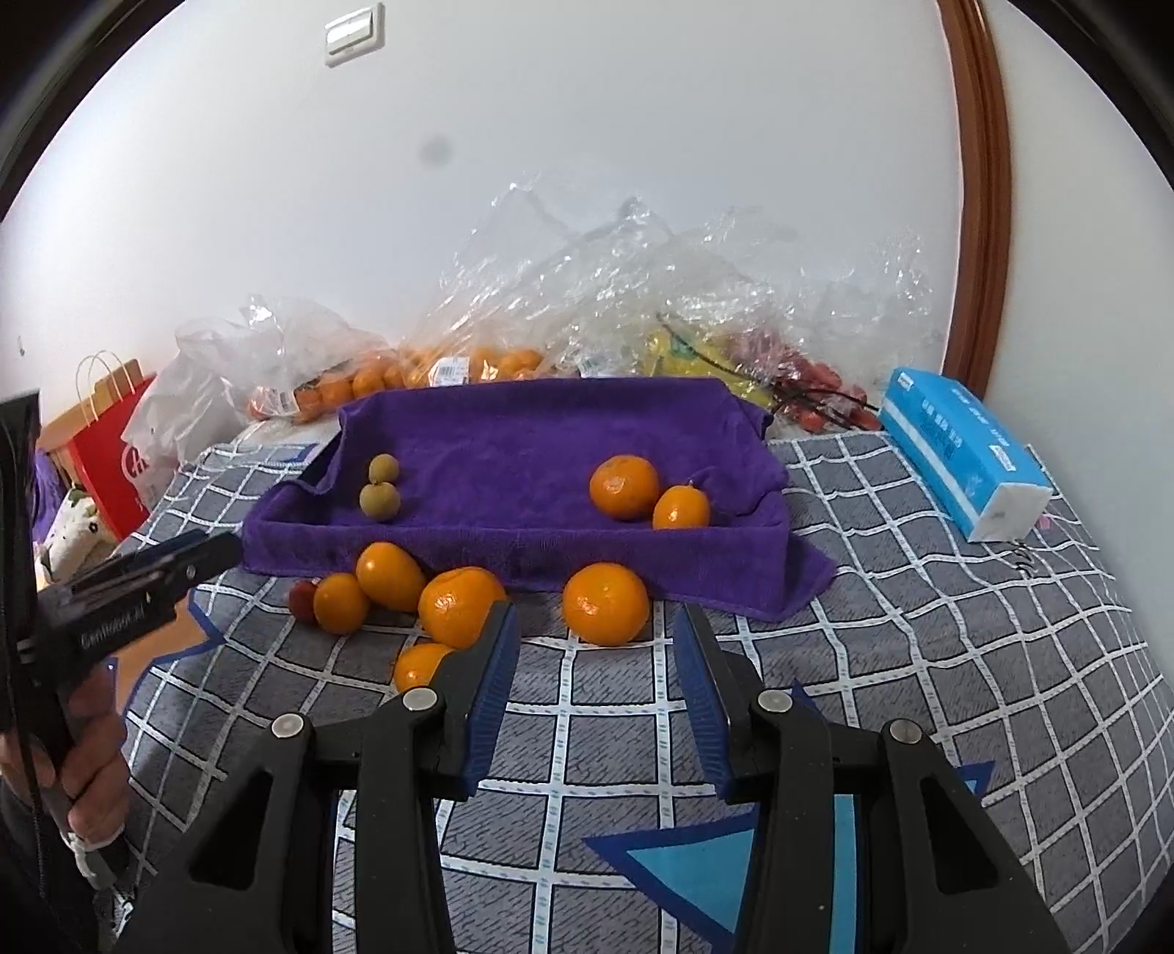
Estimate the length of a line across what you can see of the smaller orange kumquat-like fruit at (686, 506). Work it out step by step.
True span ≈ 3.1 cm
Edge pixels: (655, 508), (710, 506)
Span in pixels = √((710 - 655)² + (508 - 506)²) = 55 px
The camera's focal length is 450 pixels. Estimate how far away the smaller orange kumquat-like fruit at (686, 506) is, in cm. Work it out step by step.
Depth = focal length · true span / span in pixels = 450 · 3.1 / 55 = 25.4 cm
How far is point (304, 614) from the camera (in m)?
0.212
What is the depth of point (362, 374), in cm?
47.0
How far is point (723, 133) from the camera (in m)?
0.361
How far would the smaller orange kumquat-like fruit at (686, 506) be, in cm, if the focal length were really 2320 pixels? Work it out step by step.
Depth = focal length · true span / span in pixels = 2320 · 3.1 / 55 = 130.8 cm
